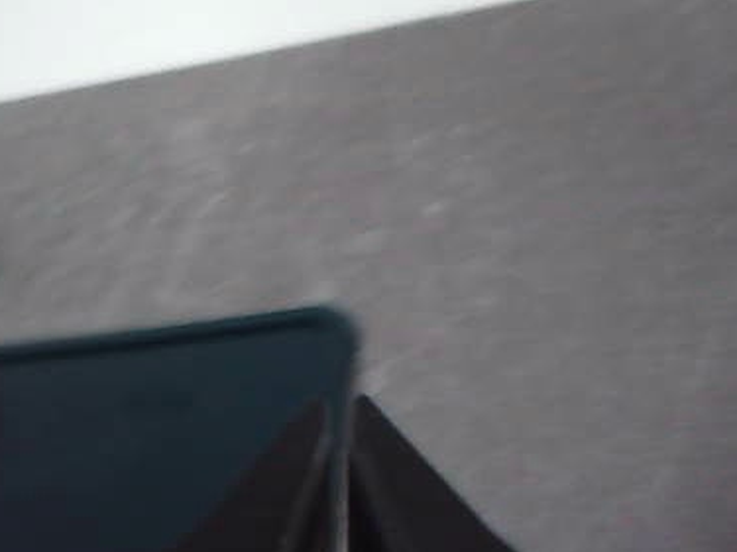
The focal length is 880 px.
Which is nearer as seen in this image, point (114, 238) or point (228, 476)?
point (228, 476)

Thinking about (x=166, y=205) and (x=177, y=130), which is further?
(x=177, y=130)

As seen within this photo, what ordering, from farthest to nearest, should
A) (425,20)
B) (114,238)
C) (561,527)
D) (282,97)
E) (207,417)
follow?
(425,20)
(282,97)
(114,238)
(207,417)
(561,527)

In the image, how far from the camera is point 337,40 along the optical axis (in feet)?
2.38

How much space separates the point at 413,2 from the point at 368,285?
32.6 centimetres

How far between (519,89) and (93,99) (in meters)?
0.38

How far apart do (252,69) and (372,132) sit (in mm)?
174

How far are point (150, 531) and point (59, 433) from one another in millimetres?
90

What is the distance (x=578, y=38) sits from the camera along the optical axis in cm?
63.0

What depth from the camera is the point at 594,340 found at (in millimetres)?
409

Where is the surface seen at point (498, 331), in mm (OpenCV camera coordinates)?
(62, 26, 427)

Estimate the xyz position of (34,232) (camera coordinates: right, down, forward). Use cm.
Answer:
(-22.9, -3.0, 60.0)

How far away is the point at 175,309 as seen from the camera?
1.633 feet

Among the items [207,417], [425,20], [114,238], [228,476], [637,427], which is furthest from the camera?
[425,20]

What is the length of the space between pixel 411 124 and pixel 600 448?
11.47 inches

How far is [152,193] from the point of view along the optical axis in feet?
1.98

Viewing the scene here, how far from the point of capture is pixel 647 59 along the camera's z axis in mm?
583

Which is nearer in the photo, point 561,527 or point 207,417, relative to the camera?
point 561,527

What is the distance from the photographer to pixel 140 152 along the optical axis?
0.65 meters

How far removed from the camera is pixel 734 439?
13.94 inches

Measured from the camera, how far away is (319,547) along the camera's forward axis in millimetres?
108

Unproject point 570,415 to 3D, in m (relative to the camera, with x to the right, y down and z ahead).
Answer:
(0.084, 0.058, 0.380)

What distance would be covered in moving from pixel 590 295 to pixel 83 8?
0.52 meters
